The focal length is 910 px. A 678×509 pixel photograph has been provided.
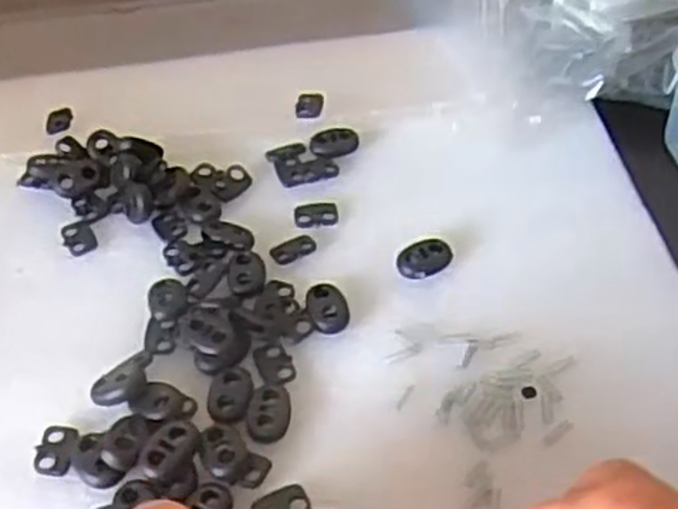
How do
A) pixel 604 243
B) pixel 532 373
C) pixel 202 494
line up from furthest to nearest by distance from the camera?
pixel 604 243 → pixel 532 373 → pixel 202 494

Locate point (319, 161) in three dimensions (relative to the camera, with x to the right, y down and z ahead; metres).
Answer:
(-0.009, -0.040, 0.395)

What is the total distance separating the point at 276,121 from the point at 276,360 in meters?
0.13

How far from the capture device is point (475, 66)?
1.363 feet

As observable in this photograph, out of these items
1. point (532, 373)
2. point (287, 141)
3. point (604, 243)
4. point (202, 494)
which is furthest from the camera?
point (287, 141)

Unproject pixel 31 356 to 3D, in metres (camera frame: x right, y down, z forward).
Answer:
(-0.113, 0.037, 0.333)

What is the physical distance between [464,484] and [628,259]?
11.8 centimetres

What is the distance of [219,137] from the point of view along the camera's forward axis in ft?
1.34

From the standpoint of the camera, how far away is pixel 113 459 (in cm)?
29.1

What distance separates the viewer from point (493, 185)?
37.7 cm

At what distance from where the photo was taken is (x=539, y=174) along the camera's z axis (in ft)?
1.24

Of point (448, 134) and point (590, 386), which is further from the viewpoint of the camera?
point (448, 134)

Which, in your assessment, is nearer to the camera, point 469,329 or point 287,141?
point 469,329

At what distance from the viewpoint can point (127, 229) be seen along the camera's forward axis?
0.37 m

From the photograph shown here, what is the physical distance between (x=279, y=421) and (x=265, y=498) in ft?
0.09

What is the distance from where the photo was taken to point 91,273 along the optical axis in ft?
1.18

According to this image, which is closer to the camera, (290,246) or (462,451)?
(462,451)

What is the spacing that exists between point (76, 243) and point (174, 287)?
53mm

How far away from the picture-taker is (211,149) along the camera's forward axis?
401mm

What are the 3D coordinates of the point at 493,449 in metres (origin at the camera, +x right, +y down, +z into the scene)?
(0.050, 0.064, 0.299)

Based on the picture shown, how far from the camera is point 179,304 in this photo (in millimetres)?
339

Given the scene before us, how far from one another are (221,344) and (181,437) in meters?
0.04

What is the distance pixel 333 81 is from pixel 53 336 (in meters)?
0.17
